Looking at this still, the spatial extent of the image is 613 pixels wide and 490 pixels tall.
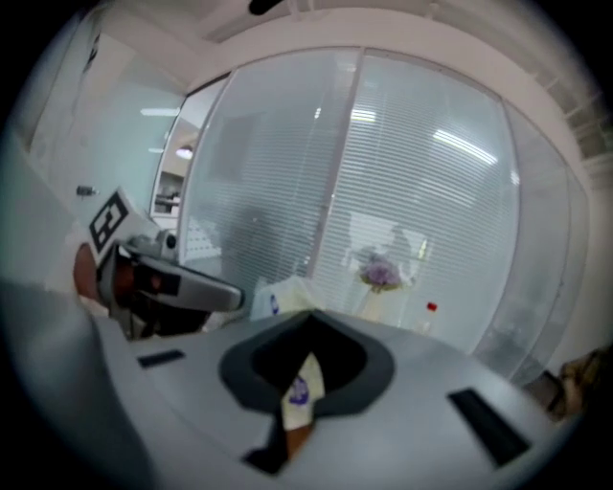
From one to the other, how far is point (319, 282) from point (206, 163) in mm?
1112

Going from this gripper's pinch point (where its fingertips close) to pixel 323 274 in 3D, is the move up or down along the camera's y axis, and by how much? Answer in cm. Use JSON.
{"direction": "down", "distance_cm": 9.8}

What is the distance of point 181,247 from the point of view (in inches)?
37.28

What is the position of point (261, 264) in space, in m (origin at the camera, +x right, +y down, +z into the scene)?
(-0.244, 0.122, 0.739)

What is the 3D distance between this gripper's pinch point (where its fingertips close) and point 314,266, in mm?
554

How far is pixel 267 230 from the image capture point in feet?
2.356

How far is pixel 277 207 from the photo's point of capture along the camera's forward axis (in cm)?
69.7

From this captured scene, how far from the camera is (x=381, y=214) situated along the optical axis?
0.576 meters

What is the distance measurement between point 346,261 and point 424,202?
44.3 centimetres

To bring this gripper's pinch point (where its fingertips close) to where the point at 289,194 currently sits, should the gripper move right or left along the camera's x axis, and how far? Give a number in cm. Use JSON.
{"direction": "left", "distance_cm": 8.2}

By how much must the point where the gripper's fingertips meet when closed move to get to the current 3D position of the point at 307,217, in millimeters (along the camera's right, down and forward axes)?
(6, -163, 548)

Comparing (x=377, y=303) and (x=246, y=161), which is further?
(x=246, y=161)

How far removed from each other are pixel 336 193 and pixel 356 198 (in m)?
0.092

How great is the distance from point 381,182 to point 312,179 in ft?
1.021

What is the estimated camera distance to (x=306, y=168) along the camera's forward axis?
646mm

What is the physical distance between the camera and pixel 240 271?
2.565 feet

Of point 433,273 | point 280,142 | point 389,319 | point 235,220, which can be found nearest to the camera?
point 433,273

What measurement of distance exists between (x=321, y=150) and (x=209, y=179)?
2.526 ft

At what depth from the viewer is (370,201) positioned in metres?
0.585

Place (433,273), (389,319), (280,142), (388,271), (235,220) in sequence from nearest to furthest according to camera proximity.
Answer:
(388,271) < (433,273) < (389,319) < (280,142) < (235,220)

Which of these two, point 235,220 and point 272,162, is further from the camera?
point 235,220

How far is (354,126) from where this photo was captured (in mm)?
575

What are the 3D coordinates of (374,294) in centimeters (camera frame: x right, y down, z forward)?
(19.9, 15.7, 39.3)

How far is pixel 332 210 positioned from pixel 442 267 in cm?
57.3

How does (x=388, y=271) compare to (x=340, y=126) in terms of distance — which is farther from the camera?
(x=340, y=126)

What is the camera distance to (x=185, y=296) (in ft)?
0.307

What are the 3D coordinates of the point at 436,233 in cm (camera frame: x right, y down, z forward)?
(56.5, -3.4, 51.3)
